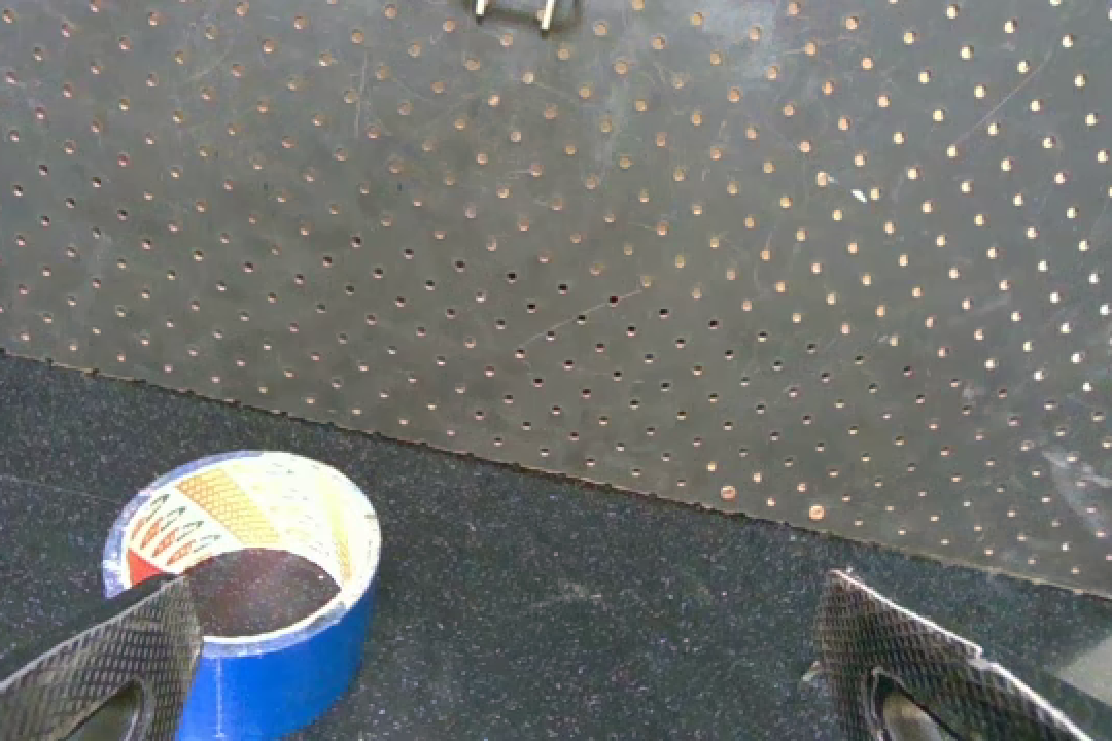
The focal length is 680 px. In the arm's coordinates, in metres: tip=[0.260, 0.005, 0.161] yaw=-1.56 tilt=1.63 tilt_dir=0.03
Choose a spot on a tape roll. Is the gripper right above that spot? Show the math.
Tape roll: pixel (250, 577)
Where the gripper would land: below the image
Offset right in the image ≈ -0.087 m
Offset up in the image ≈ 0.122 m
Image right, in the arm's axes = (cos(yaw), sin(yaw)) = (cos(-1.56), sin(-1.56)) = (0.011, -1.000)
Image up, in the arm's axes = (-sin(yaw), cos(yaw)) = (1.000, 0.011)
Move = offset right × image right + offset up × image up = -0.087 × (0.011, -1.000) + 0.122 × (1.000, 0.011) = (0.121, 0.088) m
New position = tip + move = (0.260, 0.005) + (0.121, 0.088) = (0.381, 0.093) m
Length of the move = √(0.121² + 0.088²) = 0.150 m
Lined up (within 0.02 m)? 0.150 ≥ 0.02, so no
